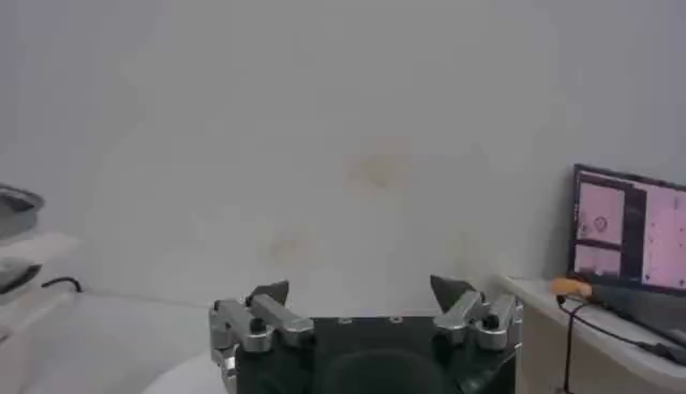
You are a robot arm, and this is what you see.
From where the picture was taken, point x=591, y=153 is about 0.73 meters away.
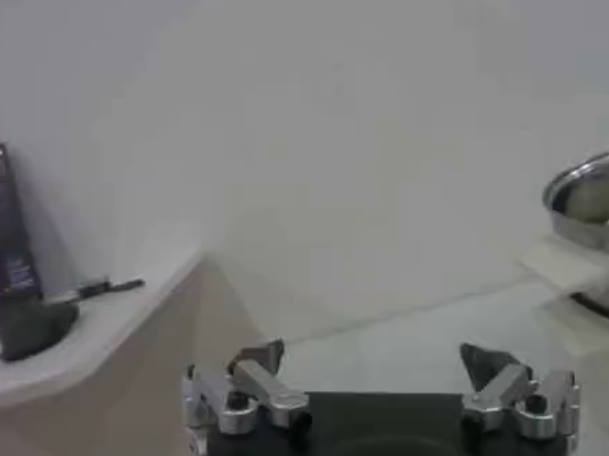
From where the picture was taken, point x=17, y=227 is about 0.76 meters away.
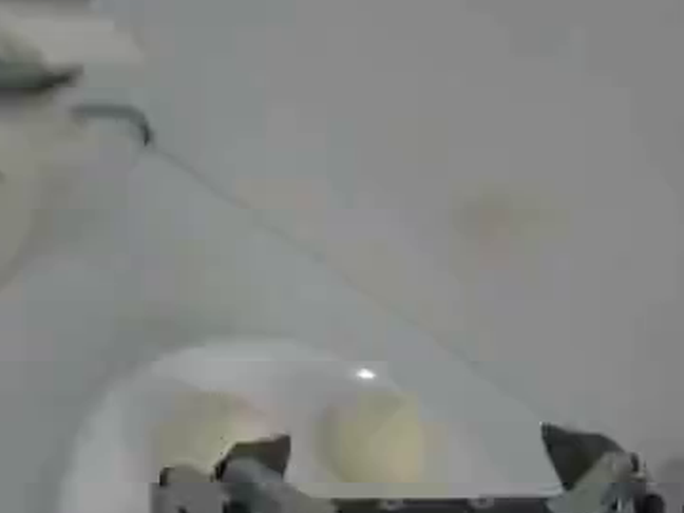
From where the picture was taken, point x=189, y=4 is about 0.67 meters away.
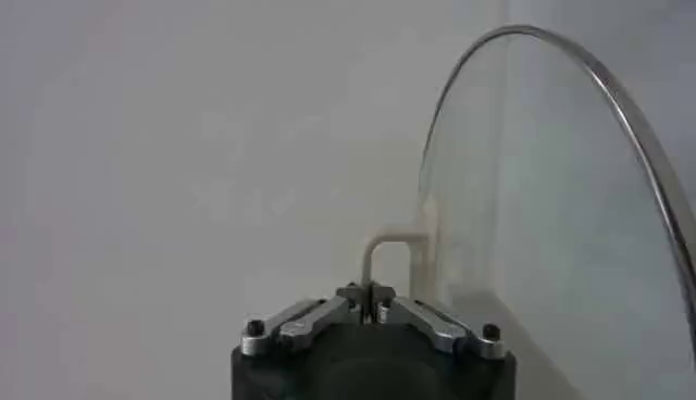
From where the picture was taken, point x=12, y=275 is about 0.58 meters away.
